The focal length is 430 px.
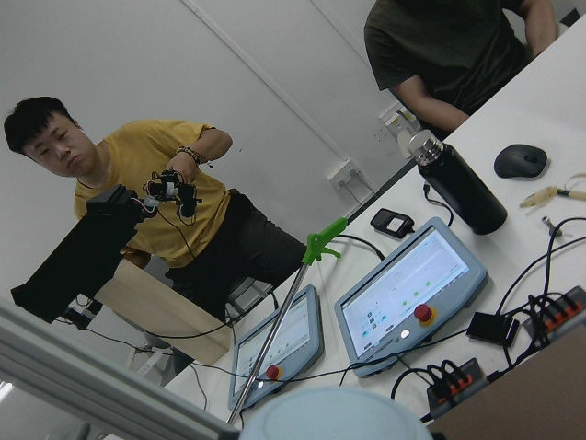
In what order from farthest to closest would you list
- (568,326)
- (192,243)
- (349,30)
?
1. (349,30)
2. (192,243)
3. (568,326)

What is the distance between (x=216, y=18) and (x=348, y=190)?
3.652 ft

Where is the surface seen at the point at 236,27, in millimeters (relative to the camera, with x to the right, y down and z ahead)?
(-267, -918, 2023)

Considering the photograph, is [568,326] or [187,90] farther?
[187,90]

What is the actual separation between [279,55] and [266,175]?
624 mm

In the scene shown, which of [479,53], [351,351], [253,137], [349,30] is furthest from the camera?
[253,137]

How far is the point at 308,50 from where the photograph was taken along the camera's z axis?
2092 millimetres

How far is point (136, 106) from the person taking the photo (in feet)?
7.032

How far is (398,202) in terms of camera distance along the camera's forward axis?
3.648 feet

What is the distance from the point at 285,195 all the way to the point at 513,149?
1606 millimetres

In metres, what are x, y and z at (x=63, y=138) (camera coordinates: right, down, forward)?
(-0.701, -0.249, 1.301)

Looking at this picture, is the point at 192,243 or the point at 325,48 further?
the point at 325,48

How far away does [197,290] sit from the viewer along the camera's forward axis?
5.088 feet

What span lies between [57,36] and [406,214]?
1876mm

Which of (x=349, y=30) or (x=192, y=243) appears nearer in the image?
(x=192, y=243)

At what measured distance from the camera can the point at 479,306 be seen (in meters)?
0.714

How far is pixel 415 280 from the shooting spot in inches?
32.09

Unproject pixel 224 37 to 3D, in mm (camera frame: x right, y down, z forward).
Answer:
(-326, -876, 2037)

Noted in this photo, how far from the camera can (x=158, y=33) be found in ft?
6.592

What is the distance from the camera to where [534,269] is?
69.4 cm

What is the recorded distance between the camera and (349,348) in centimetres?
81.2

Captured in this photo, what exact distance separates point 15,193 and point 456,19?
7.522 ft

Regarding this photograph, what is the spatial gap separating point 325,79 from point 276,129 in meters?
0.354
